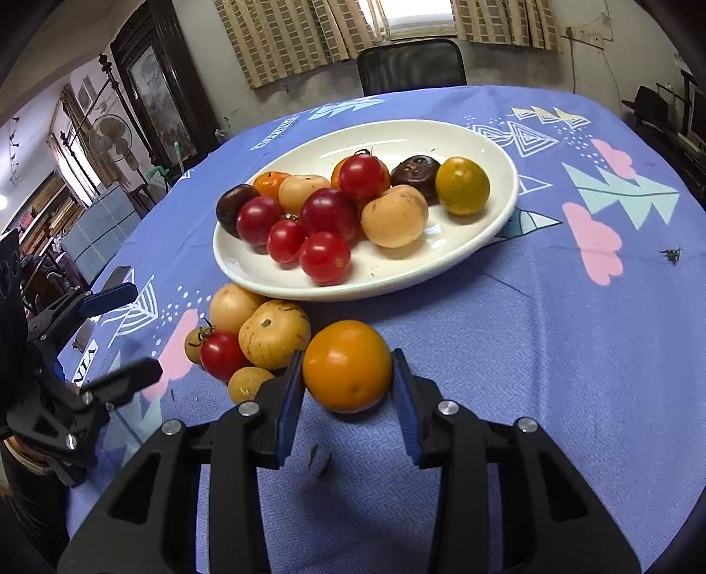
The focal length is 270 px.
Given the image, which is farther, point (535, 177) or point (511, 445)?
point (535, 177)

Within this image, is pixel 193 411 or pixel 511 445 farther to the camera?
pixel 193 411

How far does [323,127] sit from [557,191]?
39.6 cm

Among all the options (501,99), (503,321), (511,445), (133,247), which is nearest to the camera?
(511,445)

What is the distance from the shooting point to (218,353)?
0.14 meters

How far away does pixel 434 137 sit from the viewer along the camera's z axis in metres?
0.24

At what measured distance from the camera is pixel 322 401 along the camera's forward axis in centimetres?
10.2

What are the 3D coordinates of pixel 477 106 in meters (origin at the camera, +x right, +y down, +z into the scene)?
(0.205, -0.292, 0.327)

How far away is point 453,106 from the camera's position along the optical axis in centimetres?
35.0

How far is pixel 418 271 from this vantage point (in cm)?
12.1

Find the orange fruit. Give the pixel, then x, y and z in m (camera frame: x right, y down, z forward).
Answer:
(347, 365), at (-0.001, 0.028, 0.097)

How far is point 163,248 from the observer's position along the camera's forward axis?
12.19 inches

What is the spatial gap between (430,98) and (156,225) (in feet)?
1.76

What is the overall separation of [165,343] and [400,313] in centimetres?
19.9

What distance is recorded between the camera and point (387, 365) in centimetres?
10.6

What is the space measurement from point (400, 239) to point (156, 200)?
104.94 inches

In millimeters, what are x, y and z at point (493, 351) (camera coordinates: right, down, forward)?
(72, 31, 120)

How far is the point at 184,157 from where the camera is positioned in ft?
4.54
